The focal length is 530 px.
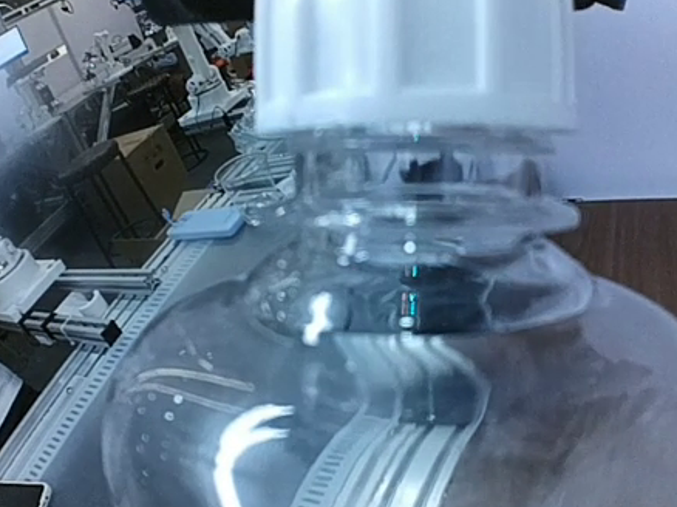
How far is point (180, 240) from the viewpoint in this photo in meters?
0.866

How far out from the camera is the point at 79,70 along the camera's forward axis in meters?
3.219

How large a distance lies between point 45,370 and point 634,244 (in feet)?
2.814

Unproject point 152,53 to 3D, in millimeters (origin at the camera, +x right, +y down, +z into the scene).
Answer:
(-1389, -1459, 3519)

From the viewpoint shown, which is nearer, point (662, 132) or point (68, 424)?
point (662, 132)

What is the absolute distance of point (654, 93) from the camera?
0.520 m

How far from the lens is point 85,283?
0.841 meters

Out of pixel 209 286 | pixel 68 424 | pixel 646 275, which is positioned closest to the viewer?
pixel 646 275

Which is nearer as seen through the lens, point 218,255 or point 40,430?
point 40,430

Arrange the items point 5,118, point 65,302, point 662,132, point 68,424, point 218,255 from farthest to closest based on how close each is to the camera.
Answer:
point 5,118 > point 65,302 > point 218,255 > point 68,424 > point 662,132

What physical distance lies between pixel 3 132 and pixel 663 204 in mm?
3489

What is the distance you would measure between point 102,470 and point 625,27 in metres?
0.761

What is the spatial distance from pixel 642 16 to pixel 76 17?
3740 mm

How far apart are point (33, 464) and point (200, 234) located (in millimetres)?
438

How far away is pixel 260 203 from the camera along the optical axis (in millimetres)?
837

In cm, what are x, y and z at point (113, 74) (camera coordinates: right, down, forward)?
(-159.7, -124.4, 333.1)

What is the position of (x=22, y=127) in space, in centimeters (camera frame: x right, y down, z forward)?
(-203.5, -80.3, 289.3)

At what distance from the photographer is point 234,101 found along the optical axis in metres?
1.282

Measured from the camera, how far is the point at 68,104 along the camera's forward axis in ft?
10.252

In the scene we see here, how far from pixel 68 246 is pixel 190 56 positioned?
6.962 ft

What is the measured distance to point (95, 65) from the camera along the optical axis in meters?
3.296

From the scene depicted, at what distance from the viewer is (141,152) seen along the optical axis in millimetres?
2622

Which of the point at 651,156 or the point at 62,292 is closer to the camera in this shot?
the point at 651,156
